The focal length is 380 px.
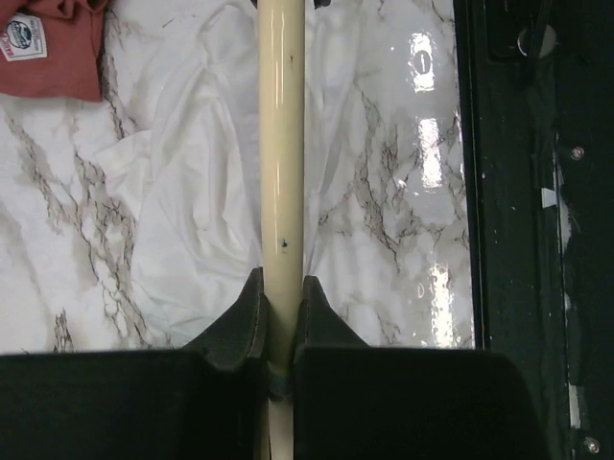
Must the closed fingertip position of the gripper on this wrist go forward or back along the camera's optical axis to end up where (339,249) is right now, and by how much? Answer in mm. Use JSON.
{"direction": "forward", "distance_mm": 179}

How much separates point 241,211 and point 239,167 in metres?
0.04

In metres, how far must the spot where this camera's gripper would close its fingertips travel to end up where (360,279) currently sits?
0.18

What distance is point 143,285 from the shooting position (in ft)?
1.05

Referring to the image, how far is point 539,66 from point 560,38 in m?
0.03

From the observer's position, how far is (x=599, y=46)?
303 millimetres

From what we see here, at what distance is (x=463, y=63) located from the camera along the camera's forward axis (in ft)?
1.04

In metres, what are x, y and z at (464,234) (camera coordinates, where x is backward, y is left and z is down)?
(-0.317, -0.131, 0.000)

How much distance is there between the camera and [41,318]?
35.8cm

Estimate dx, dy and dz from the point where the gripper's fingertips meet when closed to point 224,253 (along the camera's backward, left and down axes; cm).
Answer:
(-16.4, 6.5, -0.3)

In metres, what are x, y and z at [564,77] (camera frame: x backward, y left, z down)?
(-0.306, -0.210, -0.130)

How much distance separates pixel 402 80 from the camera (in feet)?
1.06

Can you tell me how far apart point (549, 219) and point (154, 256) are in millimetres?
333

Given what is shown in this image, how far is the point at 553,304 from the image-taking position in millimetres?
308

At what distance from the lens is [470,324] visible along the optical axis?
317 mm

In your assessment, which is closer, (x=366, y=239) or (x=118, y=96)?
(x=366, y=239)

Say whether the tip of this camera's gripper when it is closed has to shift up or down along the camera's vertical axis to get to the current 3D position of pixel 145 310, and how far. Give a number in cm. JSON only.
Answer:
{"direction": "down", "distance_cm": 4.9}

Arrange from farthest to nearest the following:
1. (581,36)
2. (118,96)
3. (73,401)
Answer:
1. (118,96)
2. (581,36)
3. (73,401)

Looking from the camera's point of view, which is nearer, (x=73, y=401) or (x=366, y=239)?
(x=73, y=401)

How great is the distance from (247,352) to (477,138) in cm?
30.5

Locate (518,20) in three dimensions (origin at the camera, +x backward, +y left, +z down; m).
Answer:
(-0.307, -0.173, -0.177)

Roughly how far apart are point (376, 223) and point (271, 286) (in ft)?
0.76

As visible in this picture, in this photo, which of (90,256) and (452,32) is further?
(90,256)

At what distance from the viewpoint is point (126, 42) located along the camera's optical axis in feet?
1.14

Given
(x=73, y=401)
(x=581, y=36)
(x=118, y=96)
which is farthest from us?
(x=118, y=96)

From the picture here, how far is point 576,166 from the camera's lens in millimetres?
305

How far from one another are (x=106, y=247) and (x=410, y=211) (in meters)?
0.28
